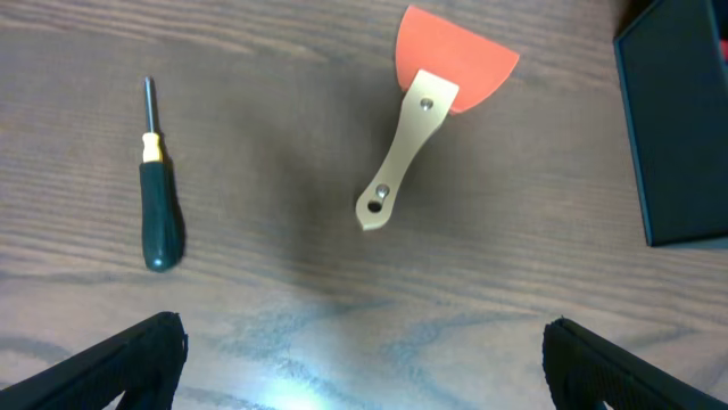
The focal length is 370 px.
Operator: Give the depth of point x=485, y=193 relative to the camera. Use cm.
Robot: Maybe 27.8 cm.
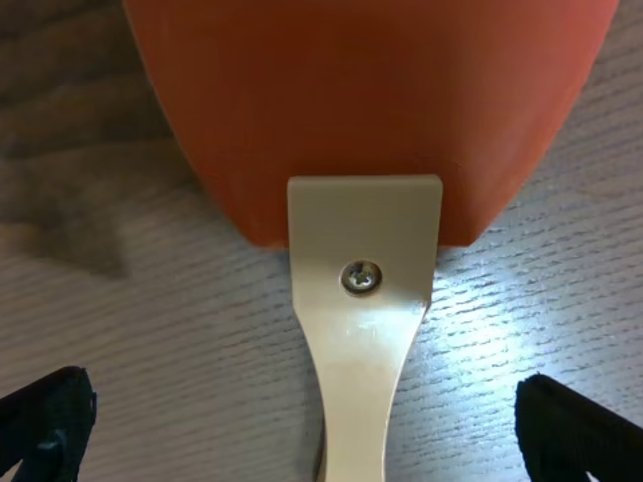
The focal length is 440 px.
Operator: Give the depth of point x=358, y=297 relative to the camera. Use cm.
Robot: Maybe 10.6 cm.
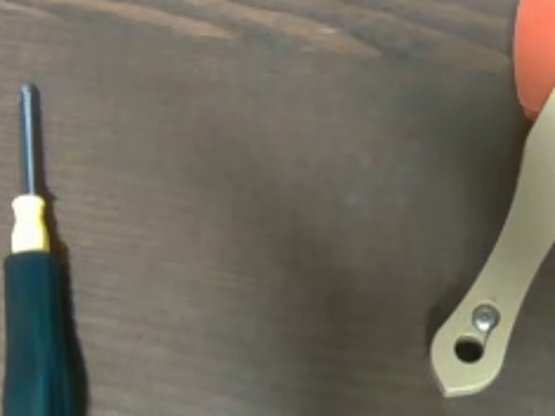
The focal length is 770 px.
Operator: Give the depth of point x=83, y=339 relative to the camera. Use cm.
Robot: Maybe 29.2 cm.
